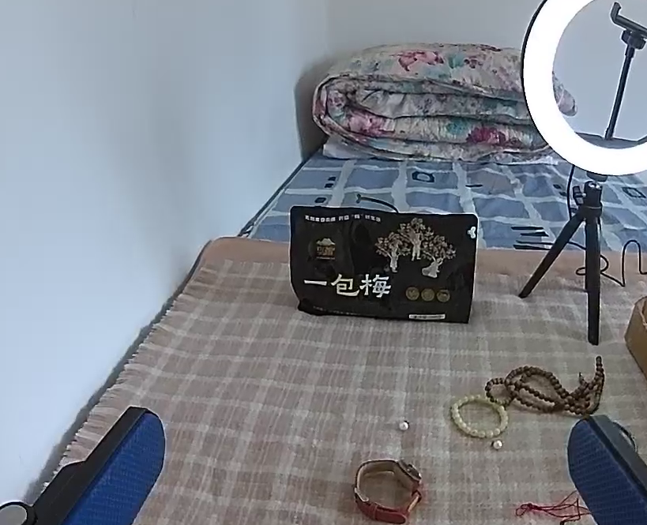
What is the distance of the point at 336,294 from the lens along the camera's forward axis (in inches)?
25.04

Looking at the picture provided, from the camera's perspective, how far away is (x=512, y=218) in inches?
38.35

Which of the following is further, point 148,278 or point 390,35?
point 390,35

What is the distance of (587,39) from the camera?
4.923ft

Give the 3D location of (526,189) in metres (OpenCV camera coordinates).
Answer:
(0.502, -0.186, 1.129)

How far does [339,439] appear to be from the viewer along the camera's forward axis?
1.487 feet

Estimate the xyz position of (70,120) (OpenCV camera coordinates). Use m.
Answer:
(-0.277, -0.155, 0.464)

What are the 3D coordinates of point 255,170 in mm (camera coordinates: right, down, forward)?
(-151, -202, 1059)

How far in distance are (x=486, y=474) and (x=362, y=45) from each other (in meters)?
1.624

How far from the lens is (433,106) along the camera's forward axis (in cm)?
128.9

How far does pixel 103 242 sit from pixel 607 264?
767 mm

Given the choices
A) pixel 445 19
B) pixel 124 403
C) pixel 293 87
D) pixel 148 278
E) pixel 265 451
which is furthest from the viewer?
pixel 445 19

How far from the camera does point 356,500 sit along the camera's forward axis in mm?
381

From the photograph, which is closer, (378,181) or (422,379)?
(422,379)

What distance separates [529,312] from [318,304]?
291 mm

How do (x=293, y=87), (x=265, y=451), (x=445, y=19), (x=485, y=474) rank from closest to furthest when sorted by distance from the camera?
1. (x=485, y=474)
2. (x=265, y=451)
3. (x=293, y=87)
4. (x=445, y=19)

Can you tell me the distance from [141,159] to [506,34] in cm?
146.9

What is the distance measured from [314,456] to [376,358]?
164 mm

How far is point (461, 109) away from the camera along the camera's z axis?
1275mm

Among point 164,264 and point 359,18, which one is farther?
point 359,18

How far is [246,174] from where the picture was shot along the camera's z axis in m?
1.002

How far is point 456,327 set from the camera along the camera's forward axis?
60.9cm

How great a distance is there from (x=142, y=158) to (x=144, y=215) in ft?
0.253
